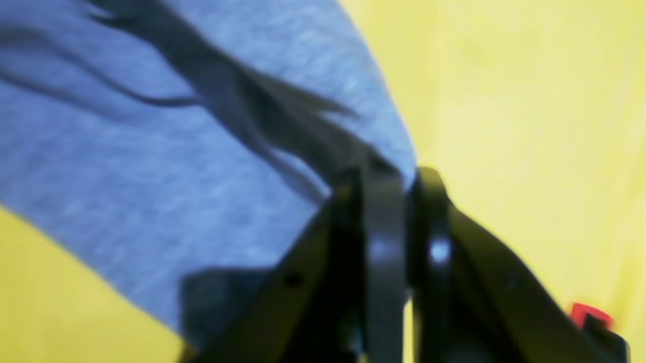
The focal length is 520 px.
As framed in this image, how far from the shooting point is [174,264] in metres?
0.189

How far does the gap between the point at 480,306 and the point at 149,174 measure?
0.452 ft

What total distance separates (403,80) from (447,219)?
0.475 feet

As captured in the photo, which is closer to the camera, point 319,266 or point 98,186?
point 319,266

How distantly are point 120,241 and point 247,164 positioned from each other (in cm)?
4.9

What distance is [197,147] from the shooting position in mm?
192

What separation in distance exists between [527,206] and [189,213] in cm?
16.0

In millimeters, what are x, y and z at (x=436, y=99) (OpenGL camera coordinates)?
(51, 36, -234)

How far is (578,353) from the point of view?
0.063m

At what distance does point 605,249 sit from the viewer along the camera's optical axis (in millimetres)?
270

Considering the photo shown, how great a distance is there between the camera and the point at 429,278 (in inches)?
3.47

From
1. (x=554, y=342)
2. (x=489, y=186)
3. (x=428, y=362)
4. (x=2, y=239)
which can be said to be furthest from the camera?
(x=489, y=186)

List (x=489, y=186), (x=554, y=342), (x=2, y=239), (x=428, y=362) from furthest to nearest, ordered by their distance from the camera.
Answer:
(x=489, y=186), (x=2, y=239), (x=428, y=362), (x=554, y=342)

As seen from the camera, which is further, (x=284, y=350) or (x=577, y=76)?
(x=577, y=76)

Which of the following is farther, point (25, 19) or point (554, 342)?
point (25, 19)

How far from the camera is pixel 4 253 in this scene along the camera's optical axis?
17.1cm

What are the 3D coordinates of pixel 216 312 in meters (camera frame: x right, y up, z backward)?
(-0.037, -0.048, -0.192)

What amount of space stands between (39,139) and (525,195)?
0.202m

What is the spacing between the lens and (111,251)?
7.15 inches

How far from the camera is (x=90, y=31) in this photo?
18.1 centimetres

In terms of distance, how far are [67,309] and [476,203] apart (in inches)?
6.65

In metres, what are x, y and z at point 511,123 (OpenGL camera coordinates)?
(0.093, 0.028, -0.249)

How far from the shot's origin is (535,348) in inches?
2.51
